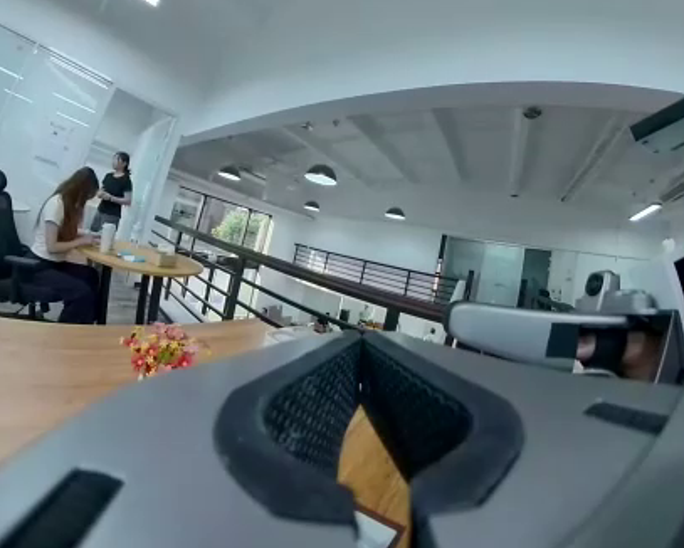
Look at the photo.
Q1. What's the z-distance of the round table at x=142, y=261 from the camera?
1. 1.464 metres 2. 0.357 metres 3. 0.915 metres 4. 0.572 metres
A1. 1

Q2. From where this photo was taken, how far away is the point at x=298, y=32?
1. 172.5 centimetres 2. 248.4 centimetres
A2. 1

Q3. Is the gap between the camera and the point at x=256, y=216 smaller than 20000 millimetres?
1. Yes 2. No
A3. 1

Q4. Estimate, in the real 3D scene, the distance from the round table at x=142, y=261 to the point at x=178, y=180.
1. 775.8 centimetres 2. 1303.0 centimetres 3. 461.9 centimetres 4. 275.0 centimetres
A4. 3

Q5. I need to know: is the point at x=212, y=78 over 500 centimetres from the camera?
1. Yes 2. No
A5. 2

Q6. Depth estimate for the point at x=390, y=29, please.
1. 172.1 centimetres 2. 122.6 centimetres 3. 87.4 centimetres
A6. 2

